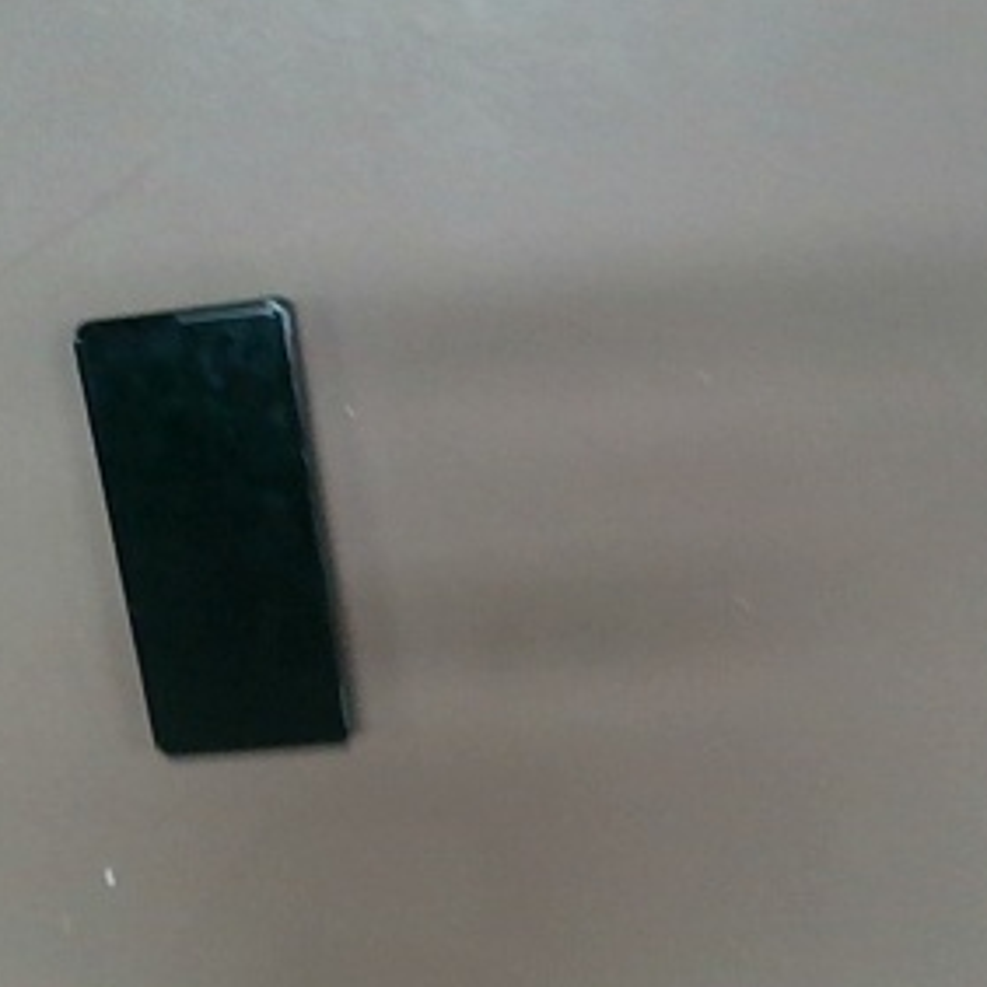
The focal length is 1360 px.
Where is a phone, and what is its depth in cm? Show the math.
Location: (215, 530)
Opposite edges: (182, 314), (249, 749)
Size in pixels = sqrt((249 - 182)^2 + (749 - 314)^2) = 440 px
Real size: about 15.6 cm
Distance from the camera = focal length * real size / size in pixels = 1360 * 15.6 / 440 = 48.2 cm
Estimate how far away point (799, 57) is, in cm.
41.5
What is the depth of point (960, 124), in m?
0.419
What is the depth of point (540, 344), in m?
0.446
